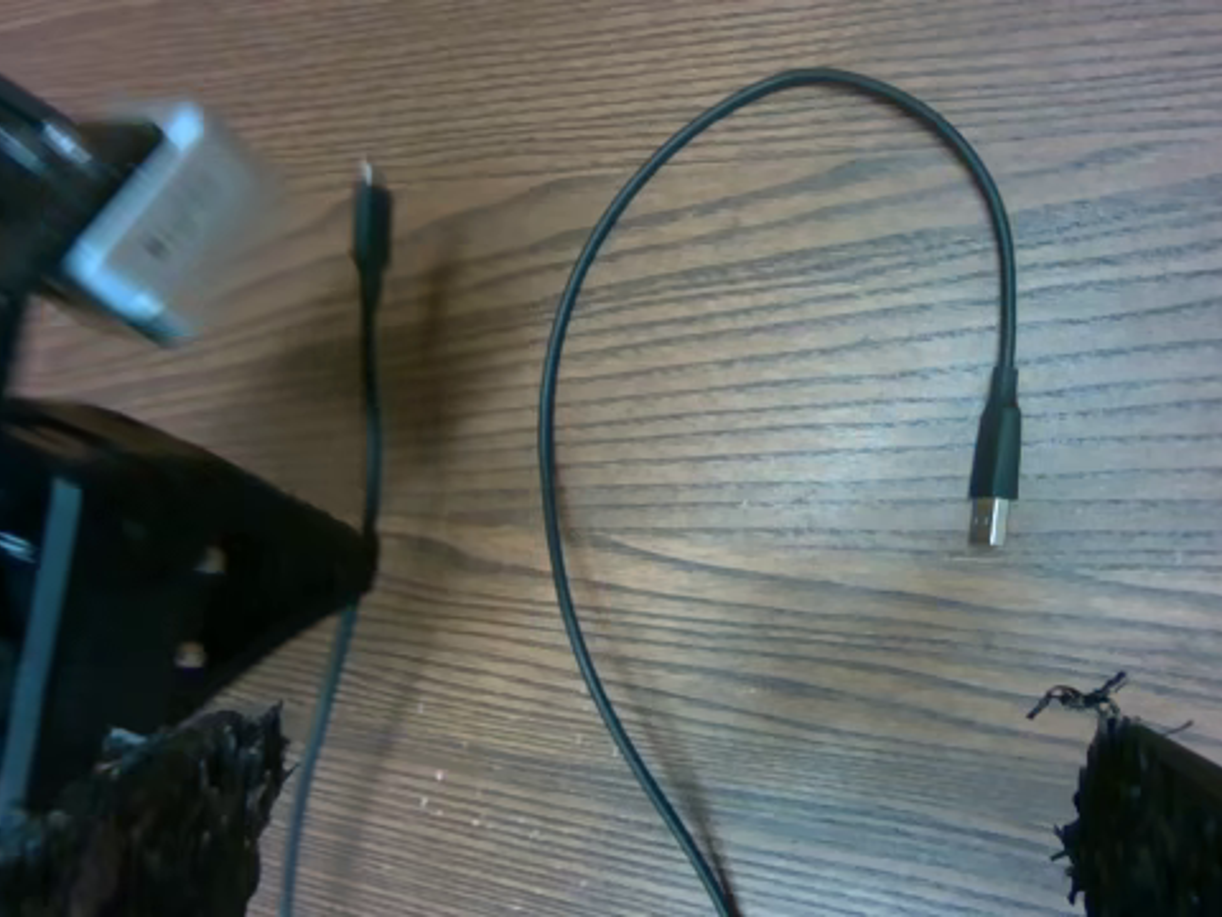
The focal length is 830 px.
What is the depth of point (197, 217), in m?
0.16
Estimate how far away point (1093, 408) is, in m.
0.23
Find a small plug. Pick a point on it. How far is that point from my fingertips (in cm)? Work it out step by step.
Where the fingertips would meet: pixel (683, 758), depth ≈ 9.5 cm
Small plug: pixel (994, 475), depth ≈ 22.3 cm
Ahead = object depth − fingertip depth = 22.3 − 9.5 = 12.8 cm
Right of the fingertips ≈ 8.4 cm
Down from the fingertips ≈ -2.9 cm
Distance = √(ahead² + right² + down²) = √(12.8² + 8.4² + (-2.9)²) = 15.6 cm
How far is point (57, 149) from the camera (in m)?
0.15
